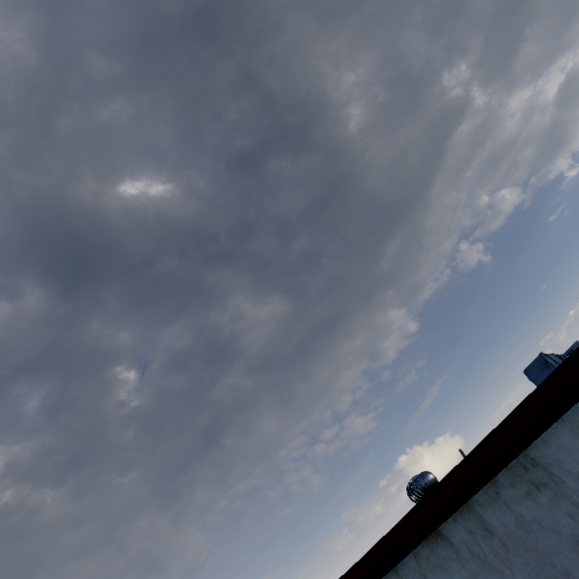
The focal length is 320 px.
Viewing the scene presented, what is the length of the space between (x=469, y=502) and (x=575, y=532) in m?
0.80

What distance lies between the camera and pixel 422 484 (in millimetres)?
5768

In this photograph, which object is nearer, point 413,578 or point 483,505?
point 483,505

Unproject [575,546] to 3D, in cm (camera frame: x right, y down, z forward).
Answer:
(234, 211, 275)

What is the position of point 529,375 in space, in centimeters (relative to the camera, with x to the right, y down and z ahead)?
(376, 135, 519)

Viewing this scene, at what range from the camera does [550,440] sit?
295cm

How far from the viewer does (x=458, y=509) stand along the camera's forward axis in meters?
3.33

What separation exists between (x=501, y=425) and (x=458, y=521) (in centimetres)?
112

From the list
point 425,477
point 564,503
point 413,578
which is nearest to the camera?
point 564,503

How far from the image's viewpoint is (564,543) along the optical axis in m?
2.80

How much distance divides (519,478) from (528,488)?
3.5 inches

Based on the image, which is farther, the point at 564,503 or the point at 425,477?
the point at 425,477

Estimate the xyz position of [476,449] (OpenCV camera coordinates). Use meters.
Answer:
(1.84, 1.58, 3.27)

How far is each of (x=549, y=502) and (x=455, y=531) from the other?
957 millimetres

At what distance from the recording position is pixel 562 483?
2.86 m

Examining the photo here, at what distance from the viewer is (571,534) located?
2.78m

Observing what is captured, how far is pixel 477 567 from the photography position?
3.20 m

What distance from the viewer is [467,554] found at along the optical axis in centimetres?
327

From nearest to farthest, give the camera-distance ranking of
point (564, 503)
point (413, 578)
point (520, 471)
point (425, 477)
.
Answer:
point (564, 503)
point (520, 471)
point (413, 578)
point (425, 477)

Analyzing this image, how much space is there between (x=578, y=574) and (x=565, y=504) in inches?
19.6

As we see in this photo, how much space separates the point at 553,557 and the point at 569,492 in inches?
22.4

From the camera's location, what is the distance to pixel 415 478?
19.3ft
